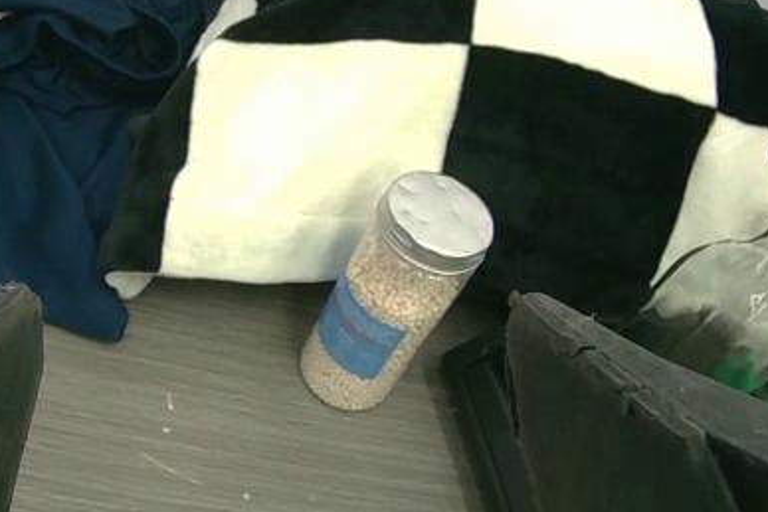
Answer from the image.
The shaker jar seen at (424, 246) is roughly 5 centimeters across.
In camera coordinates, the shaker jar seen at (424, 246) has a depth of 41 centimeters.
